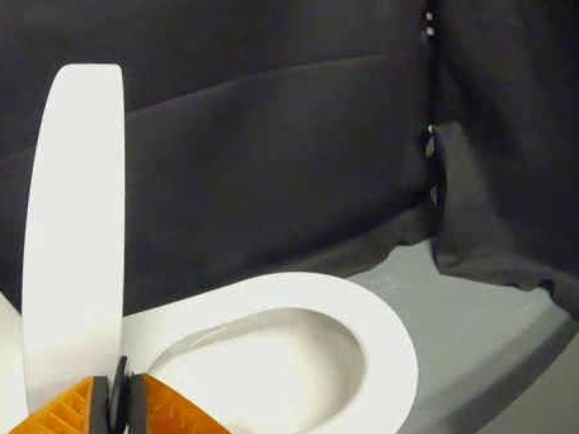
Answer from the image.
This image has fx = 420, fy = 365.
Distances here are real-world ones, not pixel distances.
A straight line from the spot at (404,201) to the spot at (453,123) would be 0.279 metres long.
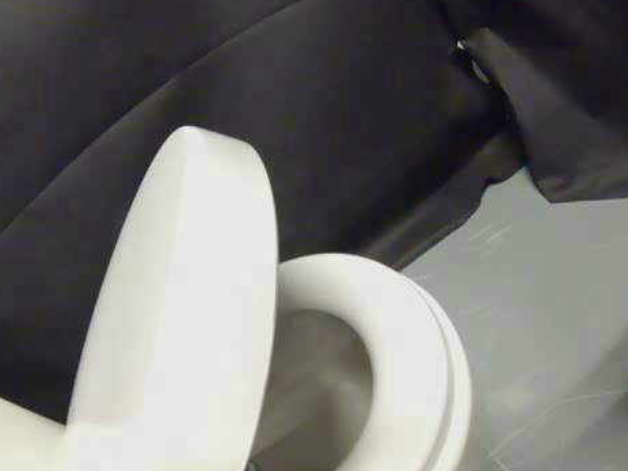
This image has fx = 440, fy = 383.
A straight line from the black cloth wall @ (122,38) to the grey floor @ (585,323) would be 0.868 metres long.
